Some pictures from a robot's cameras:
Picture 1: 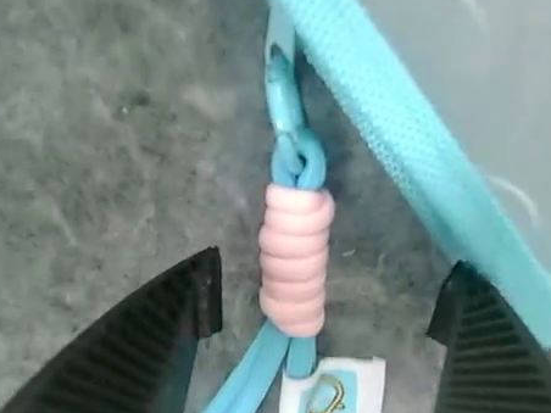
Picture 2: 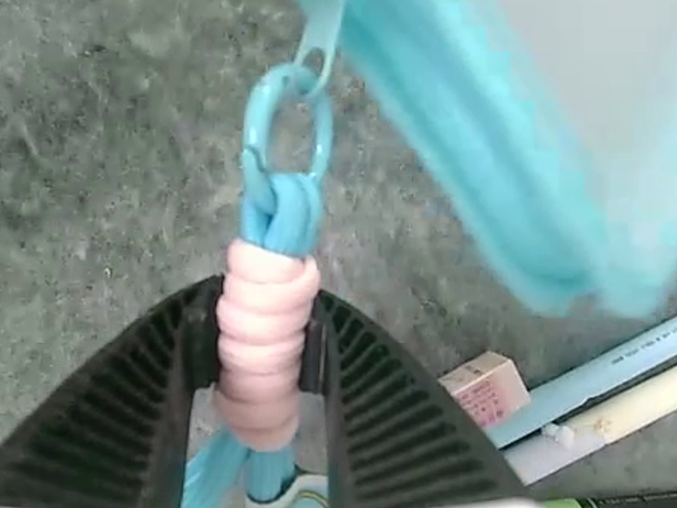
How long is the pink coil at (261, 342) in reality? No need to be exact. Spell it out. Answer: Four centimetres.
